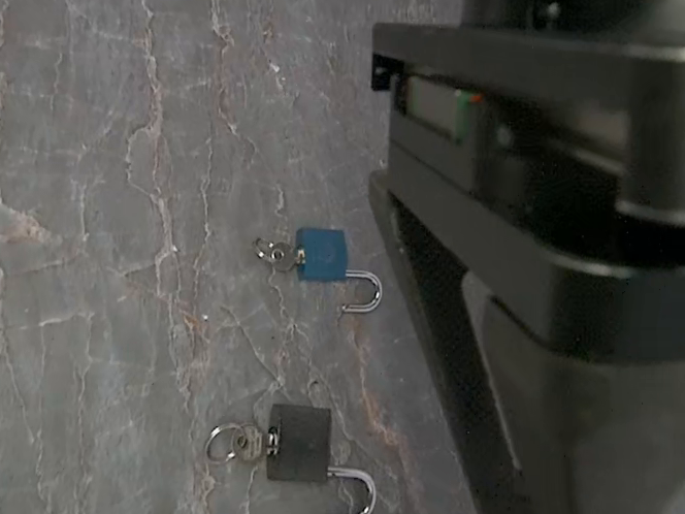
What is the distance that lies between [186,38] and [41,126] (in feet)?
0.286

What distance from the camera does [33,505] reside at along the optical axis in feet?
0.947

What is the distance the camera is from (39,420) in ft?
0.965

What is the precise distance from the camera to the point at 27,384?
0.294m

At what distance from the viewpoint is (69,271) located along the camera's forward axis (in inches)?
12.16

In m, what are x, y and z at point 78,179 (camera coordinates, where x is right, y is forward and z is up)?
(-0.123, 0.317, 0.035)

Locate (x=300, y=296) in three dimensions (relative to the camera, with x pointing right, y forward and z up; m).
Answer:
(-0.022, 0.361, -0.018)

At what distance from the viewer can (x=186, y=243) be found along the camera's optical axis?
0.337 meters

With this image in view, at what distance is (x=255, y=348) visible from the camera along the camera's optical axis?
345 millimetres

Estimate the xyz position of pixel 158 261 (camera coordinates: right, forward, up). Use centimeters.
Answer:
(-8.8, 32.9, -0.1)

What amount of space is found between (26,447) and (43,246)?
80 mm

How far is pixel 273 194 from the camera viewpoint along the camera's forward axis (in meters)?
0.363

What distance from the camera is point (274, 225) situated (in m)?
0.361

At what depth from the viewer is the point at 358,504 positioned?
358 mm
